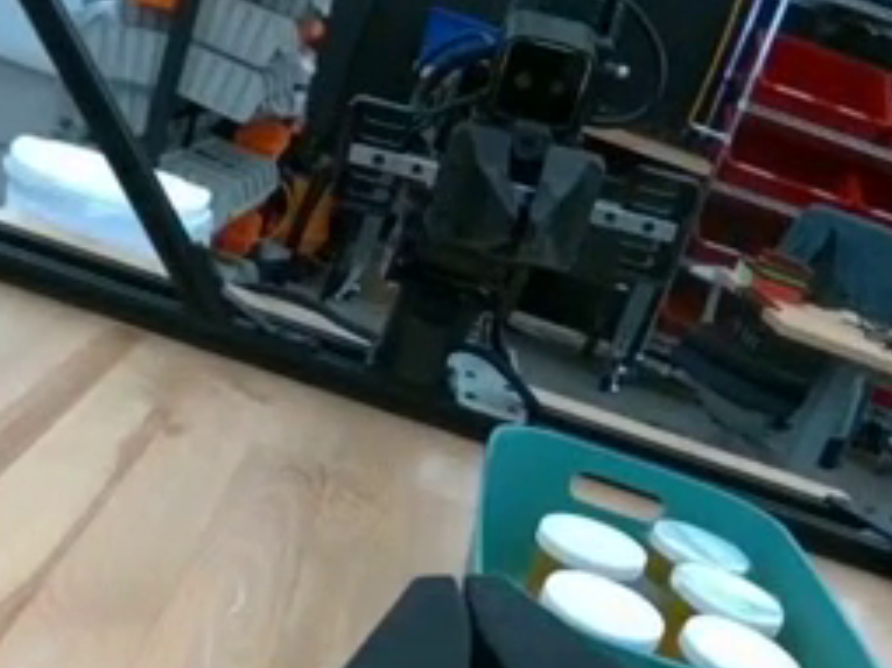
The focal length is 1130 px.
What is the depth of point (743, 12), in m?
3.809
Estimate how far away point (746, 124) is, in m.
3.839
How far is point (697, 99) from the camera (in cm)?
382.7
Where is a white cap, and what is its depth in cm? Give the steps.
Location: (606, 610)
Opposite edges: (546, 580), (659, 637)
Apparent size = sqrt((659 - 546)^2 + (637 - 580)^2) = 127 px
Actual size: about 4.4 cm
Distance = focal length * actual size / apparent size = 1130 * 4.4 / 127 = 39.1 cm
